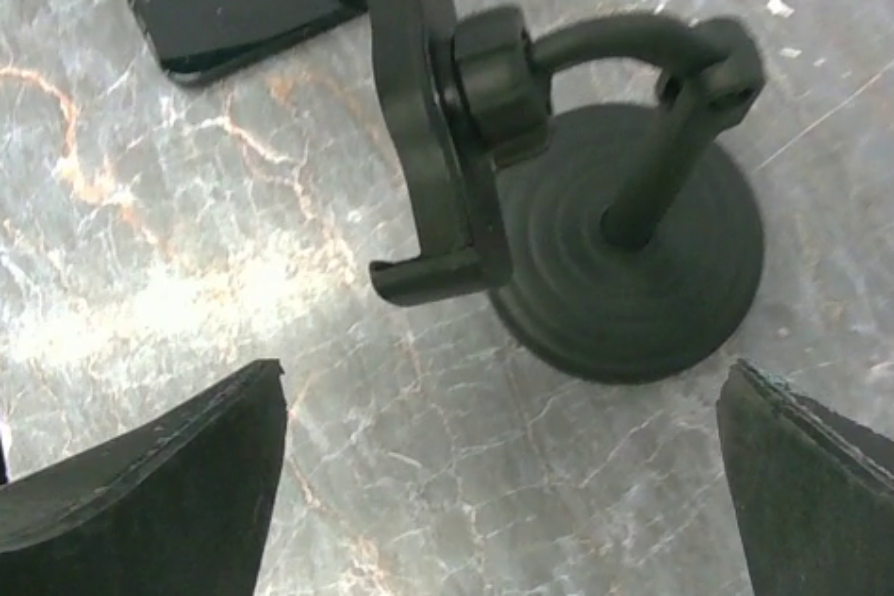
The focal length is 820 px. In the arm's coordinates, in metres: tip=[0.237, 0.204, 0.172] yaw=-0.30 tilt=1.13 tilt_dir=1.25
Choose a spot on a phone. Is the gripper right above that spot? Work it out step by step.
Phone: at (229, 6)
Going straight down, the gripper lands at: (488, 432)
Error right in the picture ≈ -0.109 m
Error up in the picture ≈ 0.173 m
Picture right, in the arm's axes = (cos(yaw), sin(yaw)) = (cos(-0.30), sin(-0.30)) = (0.955, -0.296)
Picture up, in the arm's axes = (-sin(yaw), cos(yaw)) = (0.296, 0.955)
Move = error right · picture right + error up · picture up = -0.109 · (0.955, -0.296) + 0.173 · (0.296, 0.955) = (-0.053, 0.197) m
Goal = tip + move = (0.237, 0.204) + (-0.053, 0.197) = (0.184, 0.401) m
Distance to move = √((-0.053)² + 0.197²) = 0.204 m
Lined up (within 0.02 m)? 0.204 ≥ 0.02, so no
